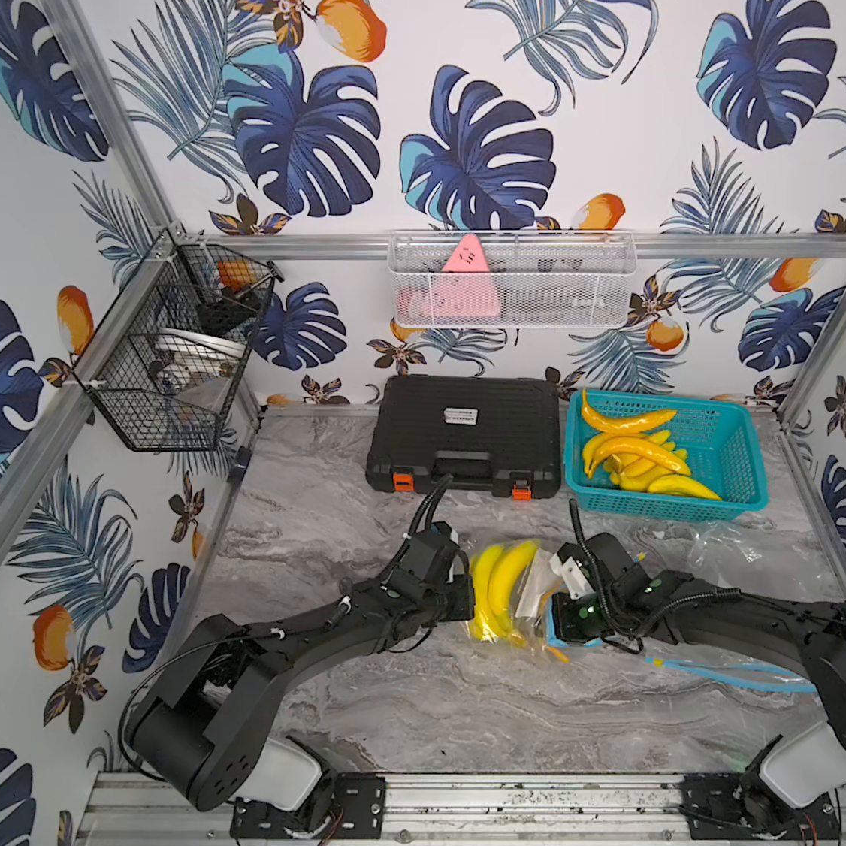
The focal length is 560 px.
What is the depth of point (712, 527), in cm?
94.6
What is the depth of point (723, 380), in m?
1.24
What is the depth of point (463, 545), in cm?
103.0
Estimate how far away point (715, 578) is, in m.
0.89
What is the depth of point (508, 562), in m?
0.92
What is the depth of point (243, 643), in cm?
48.9
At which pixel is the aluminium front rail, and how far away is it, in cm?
(581, 816), 76.1 cm
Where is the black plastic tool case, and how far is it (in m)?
(460, 436), 1.103 m
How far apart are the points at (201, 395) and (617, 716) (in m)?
0.78
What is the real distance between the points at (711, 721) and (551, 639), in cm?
28.9
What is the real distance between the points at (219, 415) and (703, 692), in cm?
81.5
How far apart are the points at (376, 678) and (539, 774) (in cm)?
28.2
